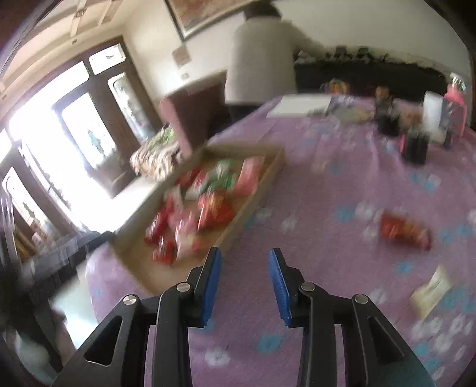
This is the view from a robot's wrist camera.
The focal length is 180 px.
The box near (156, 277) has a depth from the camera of 8.9 inches.
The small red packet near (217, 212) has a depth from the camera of 10.2 inches.
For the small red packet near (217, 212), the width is 1.9 inches.
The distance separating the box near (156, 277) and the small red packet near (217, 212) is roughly 5.2 inches.
